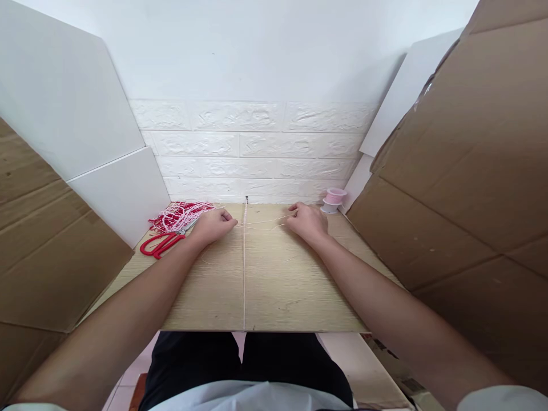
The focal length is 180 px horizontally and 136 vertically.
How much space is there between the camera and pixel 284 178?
1.672 feet

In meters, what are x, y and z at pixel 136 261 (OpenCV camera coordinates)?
(-0.281, 0.152, 0.331)

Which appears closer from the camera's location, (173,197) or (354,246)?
(354,246)

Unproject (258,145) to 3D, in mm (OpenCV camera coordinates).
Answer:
(-38, -189, 430)

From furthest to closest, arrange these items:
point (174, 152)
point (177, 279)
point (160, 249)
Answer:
1. point (174, 152)
2. point (160, 249)
3. point (177, 279)

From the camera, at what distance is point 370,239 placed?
443 millimetres

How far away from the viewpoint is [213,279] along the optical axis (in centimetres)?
31.9

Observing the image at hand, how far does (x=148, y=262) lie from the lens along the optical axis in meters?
0.333

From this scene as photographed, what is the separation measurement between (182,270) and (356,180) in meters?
0.482

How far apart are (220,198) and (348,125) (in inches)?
15.96

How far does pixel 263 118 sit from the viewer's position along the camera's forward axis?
1.261ft

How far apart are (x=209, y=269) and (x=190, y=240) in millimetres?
88

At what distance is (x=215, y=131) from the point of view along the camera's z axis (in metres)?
0.390

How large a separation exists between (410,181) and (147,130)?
0.539m

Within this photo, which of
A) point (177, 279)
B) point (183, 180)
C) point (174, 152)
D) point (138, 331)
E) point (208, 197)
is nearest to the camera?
point (138, 331)

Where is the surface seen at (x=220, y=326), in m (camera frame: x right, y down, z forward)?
(-0.079, 0.236, 0.255)

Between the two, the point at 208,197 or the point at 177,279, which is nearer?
the point at 177,279

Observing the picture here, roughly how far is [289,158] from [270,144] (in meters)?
0.068

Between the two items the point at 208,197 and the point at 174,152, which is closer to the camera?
the point at 174,152

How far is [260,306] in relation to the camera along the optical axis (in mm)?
291

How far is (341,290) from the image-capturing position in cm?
31.8

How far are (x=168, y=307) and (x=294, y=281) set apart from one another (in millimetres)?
216

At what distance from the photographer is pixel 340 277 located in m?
0.322
